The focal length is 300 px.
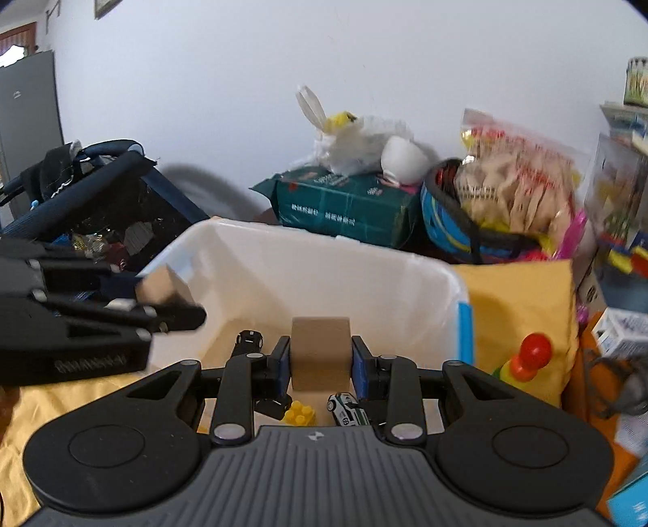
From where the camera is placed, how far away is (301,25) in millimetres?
497

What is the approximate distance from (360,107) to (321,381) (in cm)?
59.9

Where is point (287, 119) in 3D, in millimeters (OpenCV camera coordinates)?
(-83, -371, 662)

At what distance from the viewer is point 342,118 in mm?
468

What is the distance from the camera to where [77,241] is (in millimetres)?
683

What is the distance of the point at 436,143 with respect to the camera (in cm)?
53.4

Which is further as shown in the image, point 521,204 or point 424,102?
point 424,102

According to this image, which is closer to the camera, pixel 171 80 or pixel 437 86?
pixel 437 86

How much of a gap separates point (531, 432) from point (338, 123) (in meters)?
0.507

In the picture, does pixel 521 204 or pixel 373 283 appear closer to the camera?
pixel 373 283

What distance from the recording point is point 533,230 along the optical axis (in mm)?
366

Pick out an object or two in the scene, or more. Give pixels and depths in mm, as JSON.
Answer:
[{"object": "white bin", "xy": [324, 259], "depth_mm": 271}]

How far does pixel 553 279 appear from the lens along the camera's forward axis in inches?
11.33

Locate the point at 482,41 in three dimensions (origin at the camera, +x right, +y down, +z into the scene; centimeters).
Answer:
(28.8, -41.6, 36.6)

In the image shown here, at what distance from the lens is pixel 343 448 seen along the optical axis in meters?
0.052

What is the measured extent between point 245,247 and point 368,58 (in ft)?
1.587

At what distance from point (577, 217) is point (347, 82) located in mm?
504

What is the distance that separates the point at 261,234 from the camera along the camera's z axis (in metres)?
0.277
